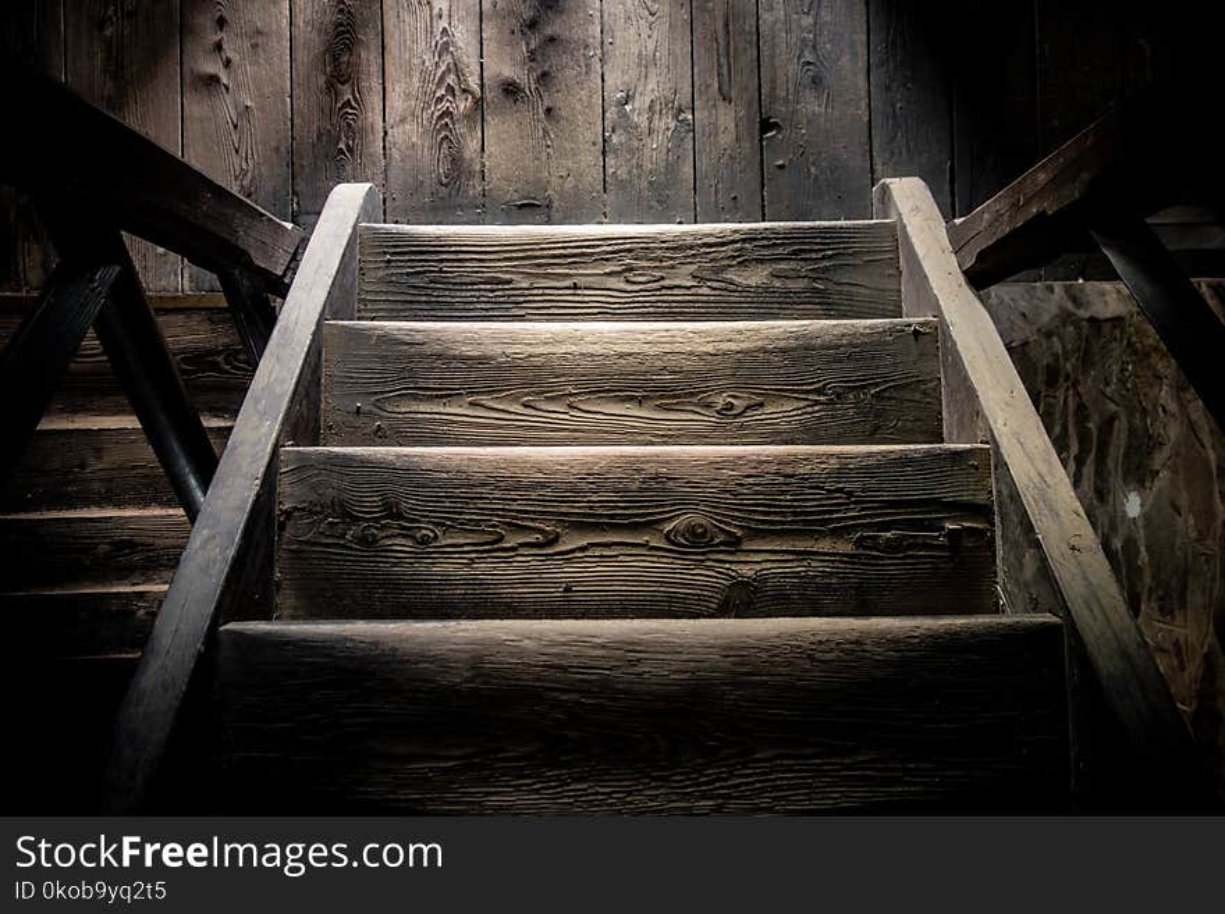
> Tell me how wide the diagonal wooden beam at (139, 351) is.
about 0.07 meters
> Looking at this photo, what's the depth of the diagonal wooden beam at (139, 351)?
about 1.28 meters
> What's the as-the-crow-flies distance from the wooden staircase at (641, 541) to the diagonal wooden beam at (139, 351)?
about 0.65 meters
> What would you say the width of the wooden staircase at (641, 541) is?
about 0.94 meters
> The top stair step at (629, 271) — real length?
about 0.86 meters
